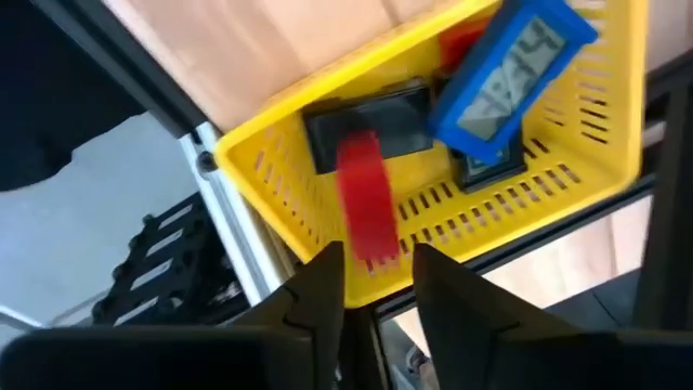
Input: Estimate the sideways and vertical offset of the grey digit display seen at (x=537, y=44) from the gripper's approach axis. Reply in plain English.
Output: The in-plane displacement from the gripper axis to the grey digit display seen at (x=537, y=44) amounts to 5.9 cm to the right and 6.3 cm up.
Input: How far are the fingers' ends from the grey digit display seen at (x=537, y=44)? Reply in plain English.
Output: The separation between the fingertips and the grey digit display seen at (x=537, y=44) measures 9.7 cm.
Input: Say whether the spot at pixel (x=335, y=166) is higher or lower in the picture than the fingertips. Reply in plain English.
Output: The spot at pixel (x=335, y=166) is higher in the picture.
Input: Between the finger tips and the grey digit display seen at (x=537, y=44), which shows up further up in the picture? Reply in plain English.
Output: The grey digit display seen at (x=537, y=44) is further up in the picture.
